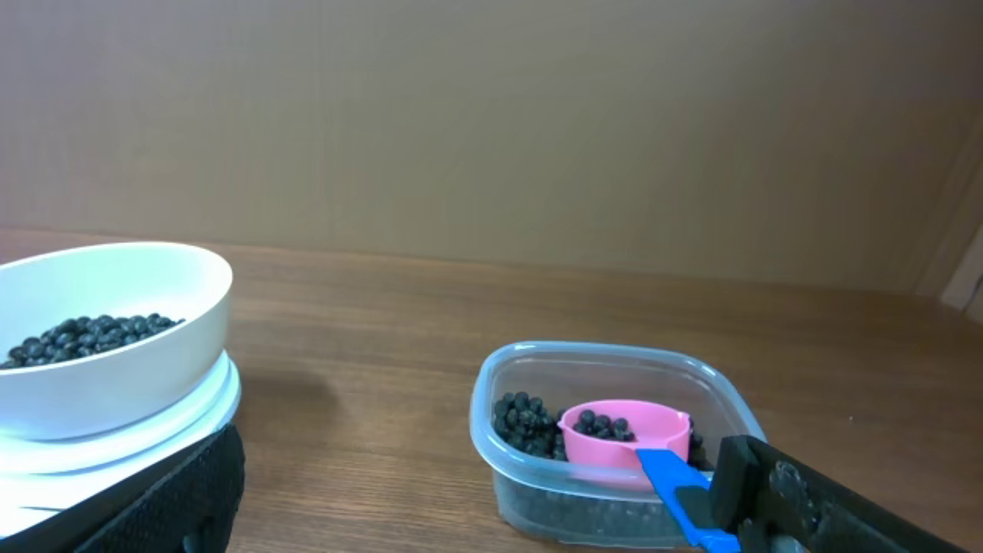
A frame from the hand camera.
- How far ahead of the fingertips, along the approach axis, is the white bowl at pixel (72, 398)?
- 13 cm
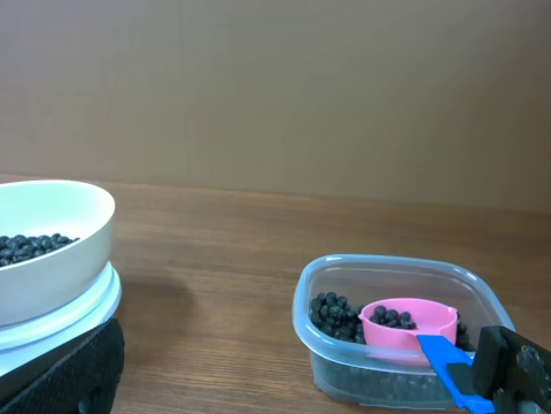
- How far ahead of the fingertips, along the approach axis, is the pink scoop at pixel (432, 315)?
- 18 cm
